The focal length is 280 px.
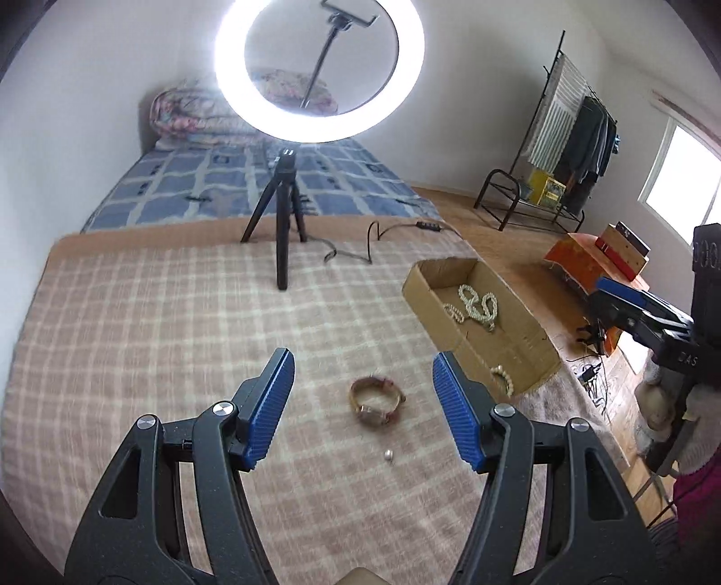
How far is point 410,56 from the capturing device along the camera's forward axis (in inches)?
10.38

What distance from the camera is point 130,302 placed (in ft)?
0.973

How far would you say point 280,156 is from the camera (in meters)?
0.346

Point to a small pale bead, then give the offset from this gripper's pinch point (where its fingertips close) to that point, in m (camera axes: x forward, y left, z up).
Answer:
(388, 455), offset (0.124, -0.029, -0.148)

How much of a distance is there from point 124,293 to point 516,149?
2.659m

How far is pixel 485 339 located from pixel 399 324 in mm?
152

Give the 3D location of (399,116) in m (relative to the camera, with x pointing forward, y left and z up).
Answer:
(1.518, -0.238, 1.059)

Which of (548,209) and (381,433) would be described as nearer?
(381,433)

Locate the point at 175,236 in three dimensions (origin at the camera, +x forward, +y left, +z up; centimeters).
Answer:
(42.1, 33.8, 8.6)

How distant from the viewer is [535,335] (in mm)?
398

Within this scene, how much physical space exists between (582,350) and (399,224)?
1.156 metres

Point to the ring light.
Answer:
[320,67]

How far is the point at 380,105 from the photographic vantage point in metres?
0.312

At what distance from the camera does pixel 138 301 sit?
0.303 meters

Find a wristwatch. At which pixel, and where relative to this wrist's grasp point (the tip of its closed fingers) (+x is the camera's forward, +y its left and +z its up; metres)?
(376,400), offset (0.177, -0.018, -0.102)

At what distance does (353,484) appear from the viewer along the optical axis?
0.225 m

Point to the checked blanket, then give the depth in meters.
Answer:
(157, 324), 0.291 meters

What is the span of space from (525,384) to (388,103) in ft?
1.508

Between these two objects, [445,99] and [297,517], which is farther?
[445,99]

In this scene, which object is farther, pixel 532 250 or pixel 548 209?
pixel 548 209

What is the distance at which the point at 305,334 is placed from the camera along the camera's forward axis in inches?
13.97
